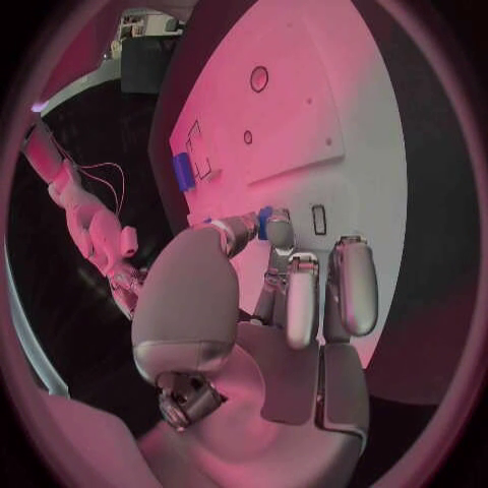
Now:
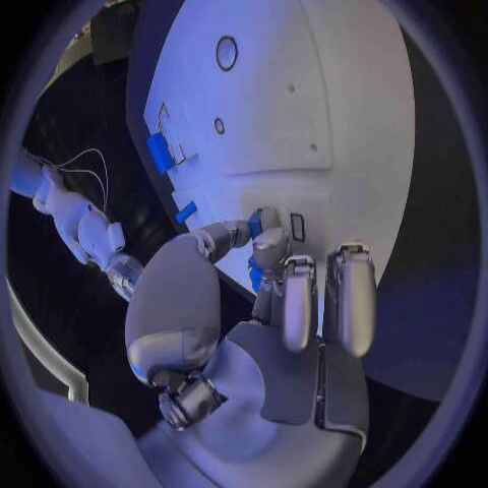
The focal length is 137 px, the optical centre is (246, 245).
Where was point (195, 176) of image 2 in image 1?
[216, 192]
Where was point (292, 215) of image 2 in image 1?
[313, 207]
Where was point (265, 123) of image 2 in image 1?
[289, 129]
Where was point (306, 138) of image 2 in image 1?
[322, 136]
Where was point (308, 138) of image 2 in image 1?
[323, 136]
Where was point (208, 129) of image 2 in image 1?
[237, 142]
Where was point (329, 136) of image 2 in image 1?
[339, 133]
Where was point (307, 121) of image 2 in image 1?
[322, 123]
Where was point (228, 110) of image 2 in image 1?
[257, 123]
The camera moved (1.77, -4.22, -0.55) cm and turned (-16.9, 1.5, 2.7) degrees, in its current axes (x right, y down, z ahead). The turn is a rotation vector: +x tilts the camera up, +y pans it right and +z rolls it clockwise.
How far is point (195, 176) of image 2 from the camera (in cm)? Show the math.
Same point in image 1: (216, 192)
Lens distortion: too large to triangulate
Depth by eye ≈ 19.0 cm
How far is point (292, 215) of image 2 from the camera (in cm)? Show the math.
Same point in image 1: (313, 207)
Lens distortion: too large to triangulate
Depth by eye ≈ 11.0 cm
